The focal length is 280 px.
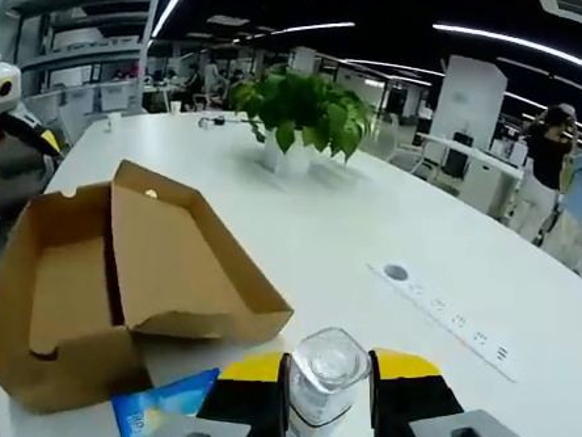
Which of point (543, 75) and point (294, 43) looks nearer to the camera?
point (543, 75)

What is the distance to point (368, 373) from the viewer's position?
0.303ft

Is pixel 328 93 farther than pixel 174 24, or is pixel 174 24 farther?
pixel 174 24

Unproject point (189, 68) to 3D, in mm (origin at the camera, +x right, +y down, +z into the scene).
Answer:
(-2503, -3508, 5555)

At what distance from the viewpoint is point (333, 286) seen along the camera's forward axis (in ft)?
1.20

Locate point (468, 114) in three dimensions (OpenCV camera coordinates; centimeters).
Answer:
(339.3, -211.0, 433.6)

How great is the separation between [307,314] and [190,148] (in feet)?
2.42

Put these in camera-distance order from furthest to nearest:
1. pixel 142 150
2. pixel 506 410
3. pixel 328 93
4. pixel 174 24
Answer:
pixel 174 24, pixel 142 150, pixel 328 93, pixel 506 410

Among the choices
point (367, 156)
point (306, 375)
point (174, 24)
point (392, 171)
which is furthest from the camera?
point (174, 24)

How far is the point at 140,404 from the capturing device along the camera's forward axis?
0.15 meters

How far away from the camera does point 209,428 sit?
54mm

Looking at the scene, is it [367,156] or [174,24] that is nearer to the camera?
[367,156]

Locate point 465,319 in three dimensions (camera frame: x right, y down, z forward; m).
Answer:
(0.249, 0.146, 0.321)

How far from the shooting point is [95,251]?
1.123ft

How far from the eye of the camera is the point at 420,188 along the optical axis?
0.84m

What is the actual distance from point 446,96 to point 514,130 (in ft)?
5.59

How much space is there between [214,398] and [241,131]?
47.53 inches

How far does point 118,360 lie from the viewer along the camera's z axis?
16.1 centimetres

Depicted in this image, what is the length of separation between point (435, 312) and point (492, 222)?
1.841ft

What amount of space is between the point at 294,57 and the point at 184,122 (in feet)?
18.65

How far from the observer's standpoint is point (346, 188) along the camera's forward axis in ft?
2.35

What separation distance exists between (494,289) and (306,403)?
0.47m

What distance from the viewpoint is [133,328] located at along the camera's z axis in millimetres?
157
